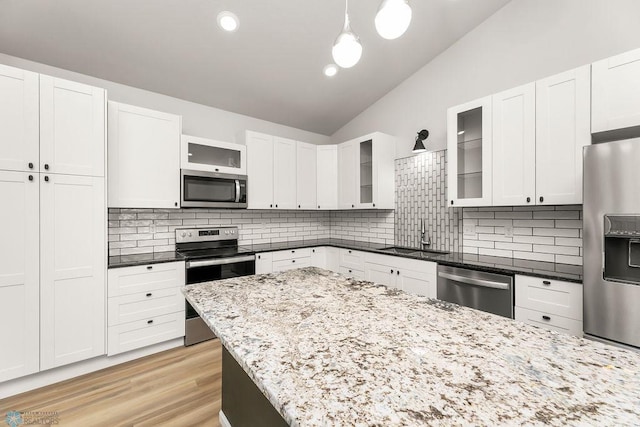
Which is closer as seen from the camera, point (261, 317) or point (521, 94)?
point (261, 317)

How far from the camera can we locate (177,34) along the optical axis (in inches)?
98.0

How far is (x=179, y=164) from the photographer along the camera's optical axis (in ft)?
9.66

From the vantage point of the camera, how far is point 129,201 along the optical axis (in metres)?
2.65

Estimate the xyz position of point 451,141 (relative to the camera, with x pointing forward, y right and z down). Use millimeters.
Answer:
(2854, 1336, -731)

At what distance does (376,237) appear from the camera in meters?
4.05

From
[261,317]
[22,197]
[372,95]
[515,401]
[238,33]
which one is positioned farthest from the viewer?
[372,95]

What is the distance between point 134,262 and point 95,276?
0.29m

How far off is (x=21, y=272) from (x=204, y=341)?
1593mm

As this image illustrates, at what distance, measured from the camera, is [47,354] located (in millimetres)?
2150

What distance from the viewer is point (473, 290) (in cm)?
243

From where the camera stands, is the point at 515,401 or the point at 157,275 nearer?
the point at 515,401

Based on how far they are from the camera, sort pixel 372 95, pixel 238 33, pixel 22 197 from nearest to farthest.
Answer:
pixel 22 197, pixel 238 33, pixel 372 95

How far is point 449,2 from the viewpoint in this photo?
8.64 feet

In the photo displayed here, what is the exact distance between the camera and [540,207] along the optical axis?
100 inches

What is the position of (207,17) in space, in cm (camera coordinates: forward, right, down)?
(241, -97, -168)

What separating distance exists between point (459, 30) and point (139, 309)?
4.26 meters

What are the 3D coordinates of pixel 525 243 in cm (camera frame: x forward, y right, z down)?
(266, 195, 28)

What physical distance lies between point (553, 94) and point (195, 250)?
373cm

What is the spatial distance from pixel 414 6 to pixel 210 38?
75.9 inches

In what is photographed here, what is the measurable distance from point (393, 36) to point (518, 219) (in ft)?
7.75

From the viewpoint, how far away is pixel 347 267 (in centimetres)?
371

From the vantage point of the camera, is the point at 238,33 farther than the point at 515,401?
Yes
